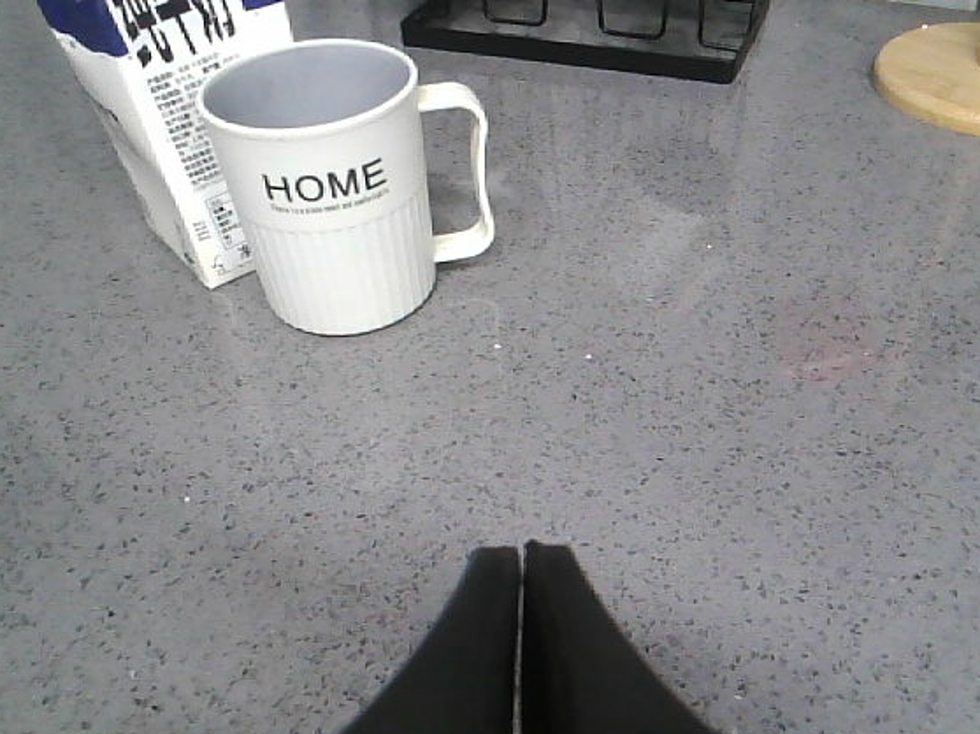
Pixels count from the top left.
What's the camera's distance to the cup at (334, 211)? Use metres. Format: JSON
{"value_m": 0.337}
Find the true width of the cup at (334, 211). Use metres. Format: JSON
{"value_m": 0.110}
